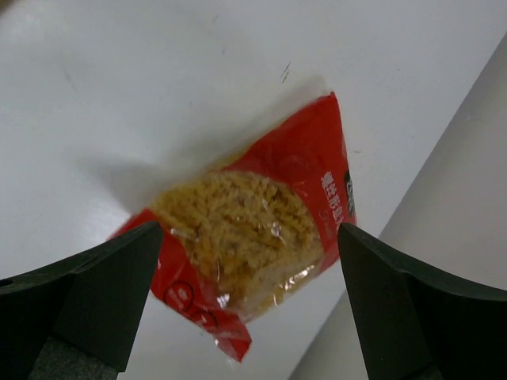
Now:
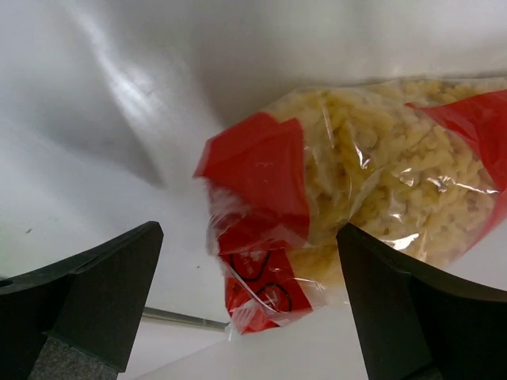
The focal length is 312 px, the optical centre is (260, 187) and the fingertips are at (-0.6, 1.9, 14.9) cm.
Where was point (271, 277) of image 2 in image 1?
[197, 308]
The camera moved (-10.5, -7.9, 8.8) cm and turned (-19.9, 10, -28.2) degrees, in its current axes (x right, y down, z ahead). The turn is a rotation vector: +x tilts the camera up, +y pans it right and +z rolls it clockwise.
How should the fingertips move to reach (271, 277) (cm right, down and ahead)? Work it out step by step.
Same point in image 1: (197, 308)
Lens distortion: small
Without the rotation = (197, 308) rotated by (19.9, -10, 28.2) degrees = (119, 145)
Shift in x = 119 − 271 = -152 px
Pixels from centre = 119 − 260 = -141 px
Depth = (focal length × move right − pixels from centre × move ahead) ÷ shift = (312 × (-10.5) − (-141) × 8.8) ÷ (-152) = (-3276 − (-1240.8)) ÷ (-152) = -2035.2 ÷ (-152) = 13.4 cm
Right of the camera = (x − centre x) × depth ÷ focal length = (271 − 260) × 13.4 ÷ 312 = 0.5 cm
Down from the camera = (y − centre y) × depth ÷ focal length = (277 − 187) × 13.4 ÷ 312 = 3.9 cm
Offset = (right, down, depth) − fingertips = (0.5, 3.9, 13.4) − (-0.6, 1.9, 14.9) = (1.1, 2.0, -1.5) cm
Would closing now pinch that exact spot? yes
